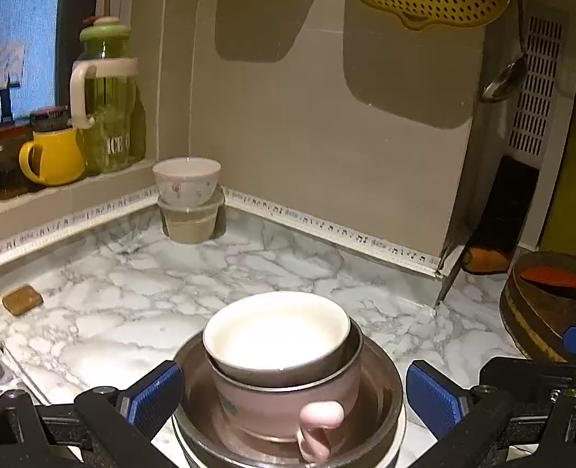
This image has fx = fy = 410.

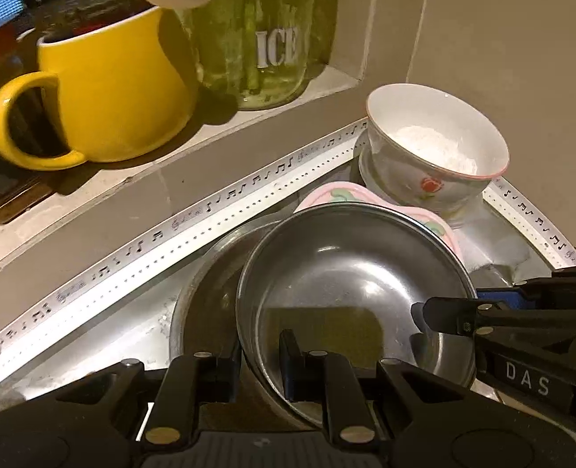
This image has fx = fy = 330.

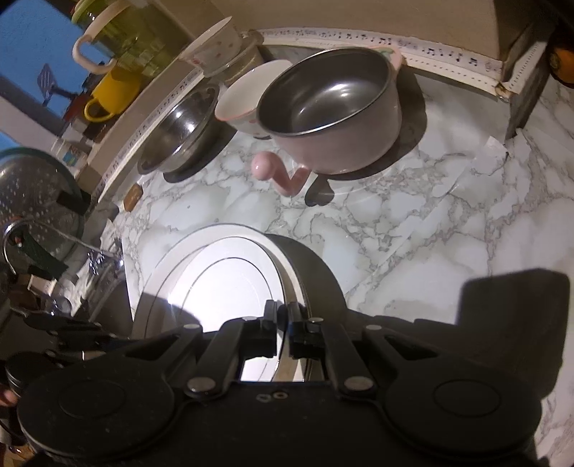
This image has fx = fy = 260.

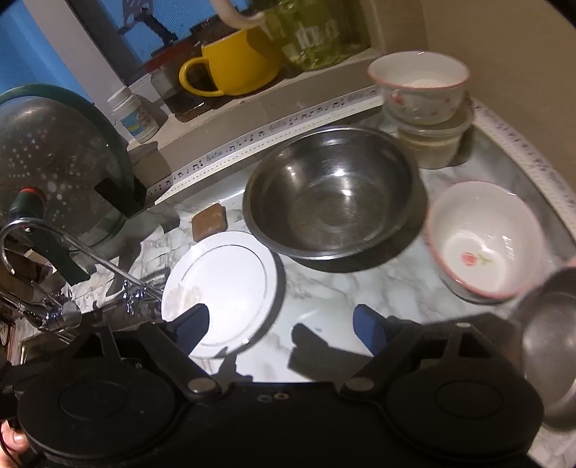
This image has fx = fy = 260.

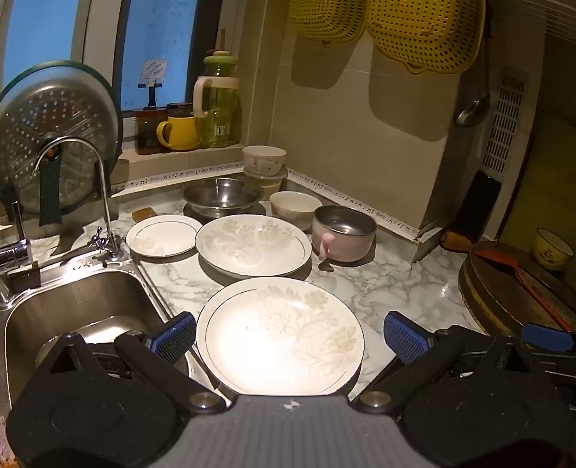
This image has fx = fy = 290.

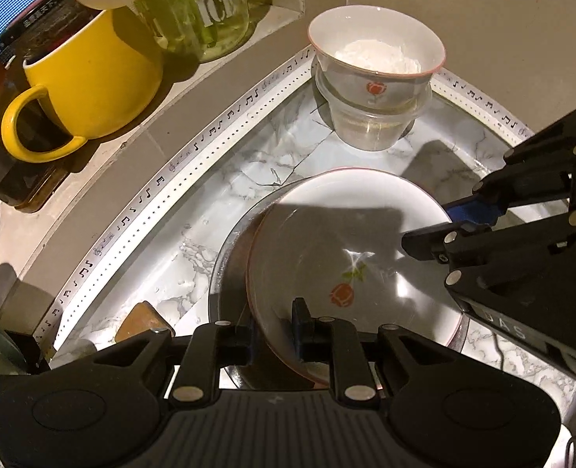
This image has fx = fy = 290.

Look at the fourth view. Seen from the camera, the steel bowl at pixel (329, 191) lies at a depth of 33 cm.
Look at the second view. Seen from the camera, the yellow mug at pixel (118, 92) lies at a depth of 14 cm.
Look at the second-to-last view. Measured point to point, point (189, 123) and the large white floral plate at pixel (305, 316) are 51 cm apart.
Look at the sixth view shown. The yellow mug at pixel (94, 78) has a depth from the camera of 13 cm.
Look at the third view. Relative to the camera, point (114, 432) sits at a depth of 3 cm.
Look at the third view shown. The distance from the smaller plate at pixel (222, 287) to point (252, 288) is 3 cm.
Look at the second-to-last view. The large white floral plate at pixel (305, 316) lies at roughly 39 cm from the camera.
